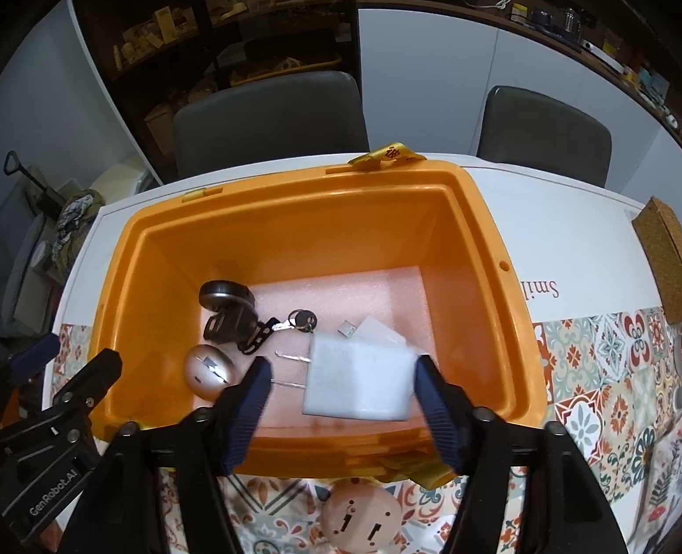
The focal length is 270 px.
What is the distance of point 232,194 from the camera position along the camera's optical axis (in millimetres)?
188

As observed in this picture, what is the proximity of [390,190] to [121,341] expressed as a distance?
237 mm

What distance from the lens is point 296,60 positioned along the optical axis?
2.218ft

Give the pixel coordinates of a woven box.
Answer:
[664,262]

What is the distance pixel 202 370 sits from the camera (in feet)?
0.736

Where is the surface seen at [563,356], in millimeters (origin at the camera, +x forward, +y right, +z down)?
(237, 271, 92)

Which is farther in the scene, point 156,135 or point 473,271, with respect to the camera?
point 156,135

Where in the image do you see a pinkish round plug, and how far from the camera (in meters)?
(360,521), 0.158 meters

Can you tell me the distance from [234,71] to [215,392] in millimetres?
1016

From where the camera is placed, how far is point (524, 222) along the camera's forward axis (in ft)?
1.098

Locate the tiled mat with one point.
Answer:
(602, 367)

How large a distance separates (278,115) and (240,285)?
346mm

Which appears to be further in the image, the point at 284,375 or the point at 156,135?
the point at 156,135

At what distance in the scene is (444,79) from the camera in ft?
1.957

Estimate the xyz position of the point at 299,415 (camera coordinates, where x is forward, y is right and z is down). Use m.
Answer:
(0.232, -0.040, 0.131)

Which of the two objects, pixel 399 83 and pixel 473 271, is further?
pixel 399 83

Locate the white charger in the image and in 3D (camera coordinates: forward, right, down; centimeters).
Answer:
(360, 380), at (9.8, 0.8, 3.9)

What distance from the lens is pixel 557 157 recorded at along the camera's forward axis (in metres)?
0.377

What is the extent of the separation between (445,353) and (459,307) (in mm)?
58

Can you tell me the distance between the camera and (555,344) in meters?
0.246

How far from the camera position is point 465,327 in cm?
17.8
